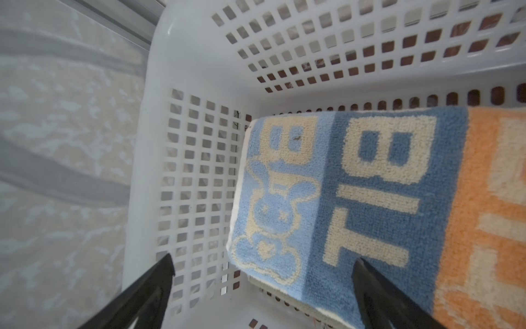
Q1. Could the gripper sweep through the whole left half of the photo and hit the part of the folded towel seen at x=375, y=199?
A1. no

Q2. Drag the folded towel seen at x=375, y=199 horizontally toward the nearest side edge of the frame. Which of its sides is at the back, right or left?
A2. left

